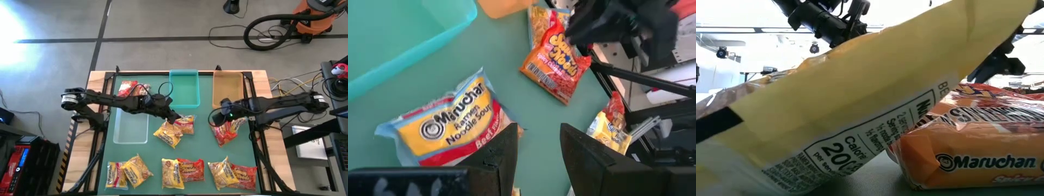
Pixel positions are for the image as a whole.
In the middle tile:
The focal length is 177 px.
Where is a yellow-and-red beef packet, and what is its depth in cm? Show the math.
Position in the image: (446, 122)
Edges: (397, 156), (497, 100)
Apparent span = √((497 - 397)² + (156 - 100)²) = 115 px
Physical span ≈ 12.4 cm
Distance from the camera = focal length · physical span / apparent span = 177 · 12.4 / 115 = 19.1 cm
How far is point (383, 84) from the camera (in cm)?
19.1
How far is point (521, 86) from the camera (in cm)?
32.8
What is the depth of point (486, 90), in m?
0.23
